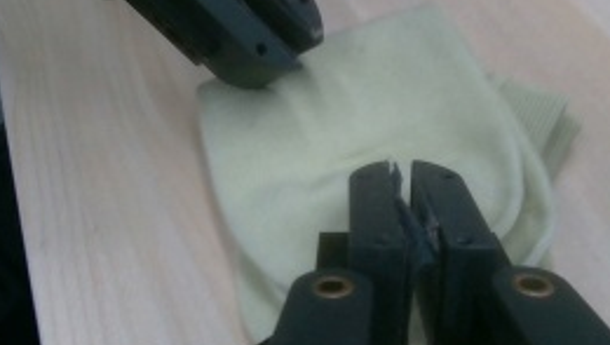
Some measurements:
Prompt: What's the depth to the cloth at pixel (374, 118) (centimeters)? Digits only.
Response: 14.5

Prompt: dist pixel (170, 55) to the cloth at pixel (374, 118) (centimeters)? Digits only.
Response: 8.3

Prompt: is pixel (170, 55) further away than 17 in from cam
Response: No

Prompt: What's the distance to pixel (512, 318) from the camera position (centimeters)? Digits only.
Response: 5.7

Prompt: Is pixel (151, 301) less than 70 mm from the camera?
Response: No

